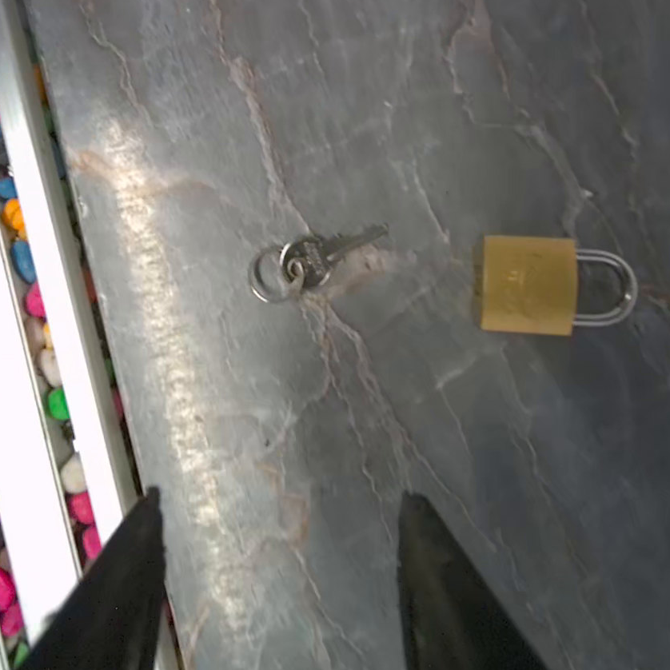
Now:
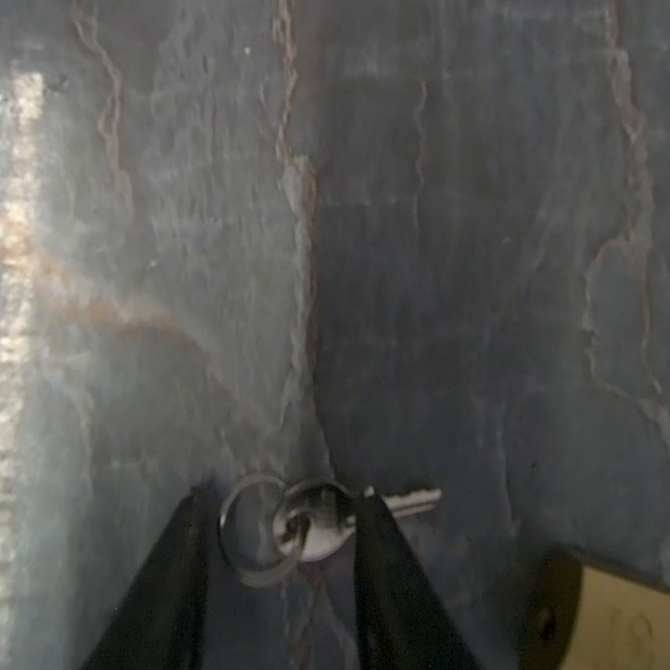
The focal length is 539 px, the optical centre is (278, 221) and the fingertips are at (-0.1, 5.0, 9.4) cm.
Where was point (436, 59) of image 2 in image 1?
out of view
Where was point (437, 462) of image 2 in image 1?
[379, 210]
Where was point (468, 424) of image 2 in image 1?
[393, 180]
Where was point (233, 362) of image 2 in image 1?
[234, 190]
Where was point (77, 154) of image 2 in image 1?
[114, 105]
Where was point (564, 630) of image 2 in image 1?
[481, 279]
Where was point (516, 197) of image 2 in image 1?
[381, 28]
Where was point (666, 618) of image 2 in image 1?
[555, 251]
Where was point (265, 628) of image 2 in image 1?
[300, 339]
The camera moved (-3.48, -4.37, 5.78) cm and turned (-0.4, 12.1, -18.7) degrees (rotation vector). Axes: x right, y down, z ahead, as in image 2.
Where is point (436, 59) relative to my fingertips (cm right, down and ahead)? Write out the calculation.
Same point in image 1: out of view, so can't triangulate
Depth by eye ≈ 10.7 cm
Right of the camera ≈ 3.1 cm
Down from the camera ≈ -3.0 cm
Offset = (right, down, depth) - fingertips = (3.1, -3.0, 10.7) - (-0.1, 5.0, 9.4) = (3.2, -8.0, 1.3) cm
Would closing now pinch that exact spot? no
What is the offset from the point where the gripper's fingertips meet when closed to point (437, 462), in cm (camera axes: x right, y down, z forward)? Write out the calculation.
Same point in image 1: (379, 210)
Lens distortion: small
With the camera's turn undone = (379, 210) rotated by (0.4, -12.1, 18.7) degrees = (265, 221)
Disparity in y = 221 - 462 = -241 px
Pixels from centre = 221 - 221 = 0 px
Depth = (focal length × move down - pixels from centre × move ahead) / disparity = (539 × (-4.37) - 0 × 5.78) / (-241) = (-2355.43 - 0) / (-241) = -2355.43 / (-241) = 9.8 cm
Right of the camera ≈ 2.9 cm
Down from the camera ≈ 4.1 cm
Offset = (right, down, depth) - fingertips = (2.9, 4.1, 9.8) - (-0.1, 5.0, 9.4) = (3.0, -0.9, 0.4) cm
Would closing now pinch that exact spot? maybe
